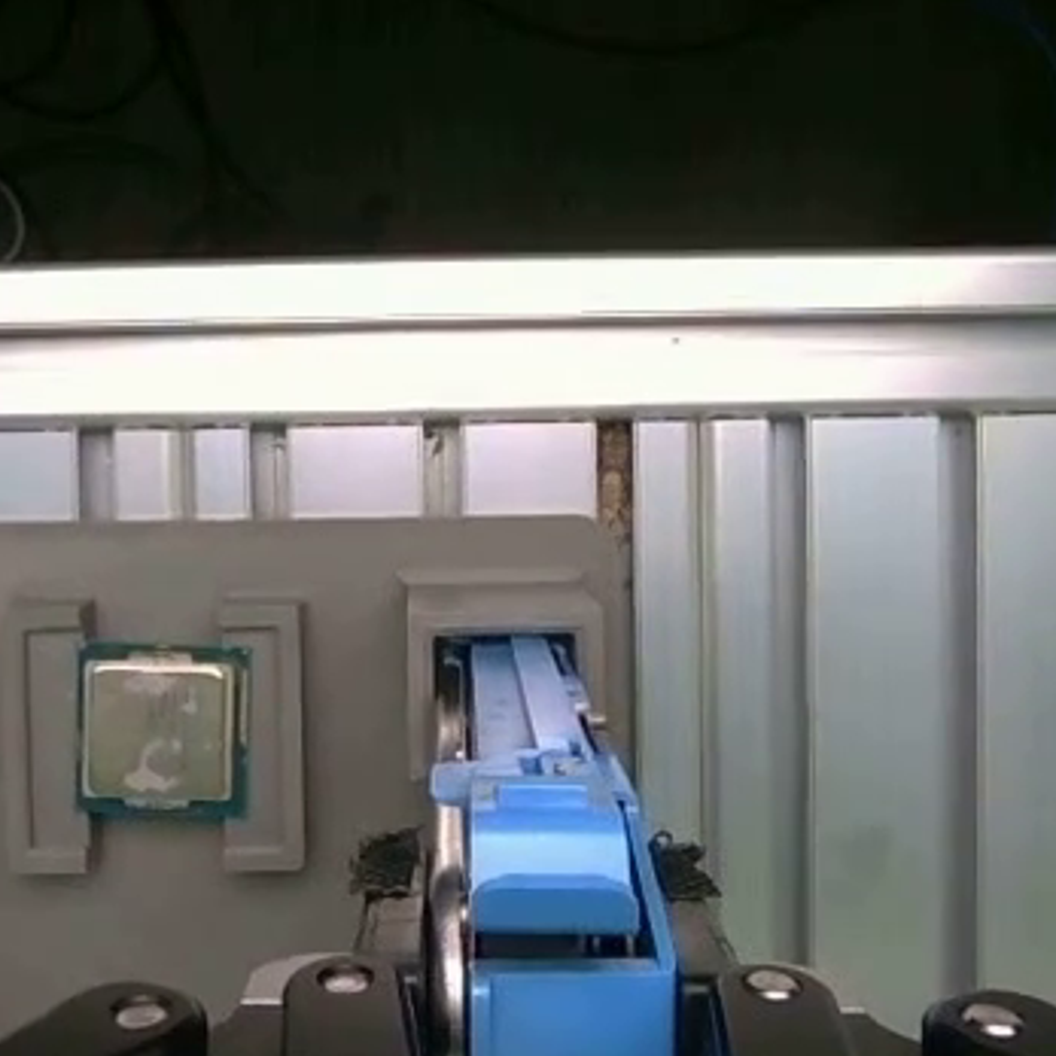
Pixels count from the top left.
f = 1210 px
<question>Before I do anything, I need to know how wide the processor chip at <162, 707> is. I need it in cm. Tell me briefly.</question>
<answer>The real-world width of the processor chip at <162, 707> is close to 3.4 cm.</answer>
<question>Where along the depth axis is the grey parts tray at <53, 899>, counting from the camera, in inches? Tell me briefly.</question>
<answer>Looking through the camera, the grey parts tray at <53, 899> is about 10.5 in away.</answer>
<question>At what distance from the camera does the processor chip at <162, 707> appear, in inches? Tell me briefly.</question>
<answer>The camera is separated from the processor chip at <162, 707> by 10.0 in.</answer>
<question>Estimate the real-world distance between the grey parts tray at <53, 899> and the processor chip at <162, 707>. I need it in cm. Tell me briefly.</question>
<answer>Straight-line distance, the grey parts tray at <53, 899> to the processor chip at <162, 707>: 5.6 cm.</answer>
